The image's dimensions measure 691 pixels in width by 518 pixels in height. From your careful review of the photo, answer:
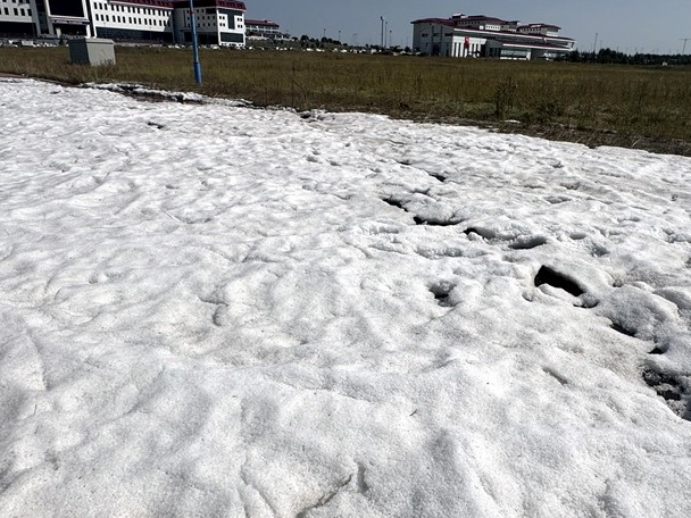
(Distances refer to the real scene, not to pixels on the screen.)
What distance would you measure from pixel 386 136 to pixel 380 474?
8194mm

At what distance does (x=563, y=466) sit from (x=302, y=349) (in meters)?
1.50

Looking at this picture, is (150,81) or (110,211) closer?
(110,211)

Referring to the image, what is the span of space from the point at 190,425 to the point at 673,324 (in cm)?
289

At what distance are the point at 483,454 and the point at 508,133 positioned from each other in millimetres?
9168

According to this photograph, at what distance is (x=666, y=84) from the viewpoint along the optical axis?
2214 cm

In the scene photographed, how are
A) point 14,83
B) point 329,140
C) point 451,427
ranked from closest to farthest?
1. point 451,427
2. point 329,140
3. point 14,83

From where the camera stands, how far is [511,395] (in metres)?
2.62

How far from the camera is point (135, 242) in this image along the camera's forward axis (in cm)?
465

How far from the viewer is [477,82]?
19573 mm

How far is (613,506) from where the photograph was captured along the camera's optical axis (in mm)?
1980

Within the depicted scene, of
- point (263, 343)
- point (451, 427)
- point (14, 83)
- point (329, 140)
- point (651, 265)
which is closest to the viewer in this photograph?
point (451, 427)

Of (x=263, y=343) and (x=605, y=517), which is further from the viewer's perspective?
(x=263, y=343)

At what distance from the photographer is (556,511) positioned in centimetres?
197

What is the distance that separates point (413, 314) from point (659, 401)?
145 cm

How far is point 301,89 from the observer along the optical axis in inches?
664

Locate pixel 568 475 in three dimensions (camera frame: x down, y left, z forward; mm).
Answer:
(871, -899, 2131)

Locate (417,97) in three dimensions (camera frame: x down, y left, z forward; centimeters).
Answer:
(-456, -208, 1566)

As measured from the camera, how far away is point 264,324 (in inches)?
135

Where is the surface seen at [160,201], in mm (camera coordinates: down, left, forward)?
(-591, 1931, 5882)

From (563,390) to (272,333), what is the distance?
1666mm

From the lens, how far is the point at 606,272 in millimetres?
4084

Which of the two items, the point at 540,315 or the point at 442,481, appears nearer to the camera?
the point at 442,481
